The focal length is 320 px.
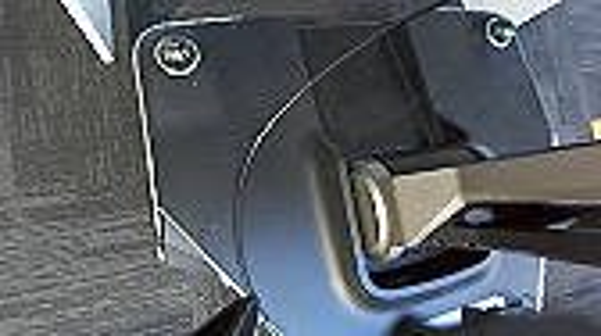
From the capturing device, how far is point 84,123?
0.617 metres

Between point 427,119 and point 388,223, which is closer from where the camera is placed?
point 388,223

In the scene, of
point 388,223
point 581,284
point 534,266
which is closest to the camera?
point 388,223

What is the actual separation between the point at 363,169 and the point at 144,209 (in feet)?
1.518

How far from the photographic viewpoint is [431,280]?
0.417 metres

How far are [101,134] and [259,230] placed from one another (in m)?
0.431

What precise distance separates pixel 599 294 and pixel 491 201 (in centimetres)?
110.8

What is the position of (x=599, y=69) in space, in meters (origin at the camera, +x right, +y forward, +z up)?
(0.986, 1.036, 0.349)

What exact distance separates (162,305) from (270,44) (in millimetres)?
523

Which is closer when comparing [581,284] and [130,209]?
[130,209]

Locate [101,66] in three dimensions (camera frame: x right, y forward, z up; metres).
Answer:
(-0.386, 0.634, 0.220)

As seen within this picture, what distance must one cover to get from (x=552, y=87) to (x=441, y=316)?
3.028 ft

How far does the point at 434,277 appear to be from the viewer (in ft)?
1.394

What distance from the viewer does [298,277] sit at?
0.395m

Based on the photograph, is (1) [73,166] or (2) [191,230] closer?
(2) [191,230]

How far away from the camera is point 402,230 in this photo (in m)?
0.328

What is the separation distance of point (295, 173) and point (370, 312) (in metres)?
0.201

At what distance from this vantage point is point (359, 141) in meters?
0.485

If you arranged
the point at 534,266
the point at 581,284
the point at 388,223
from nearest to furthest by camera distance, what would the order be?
the point at 388,223
the point at 534,266
the point at 581,284

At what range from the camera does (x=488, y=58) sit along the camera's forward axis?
0.555m

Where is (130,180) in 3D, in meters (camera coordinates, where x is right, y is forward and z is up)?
(-0.326, 0.630, -0.007)

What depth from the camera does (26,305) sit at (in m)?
0.568

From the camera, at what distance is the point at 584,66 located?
3.349ft
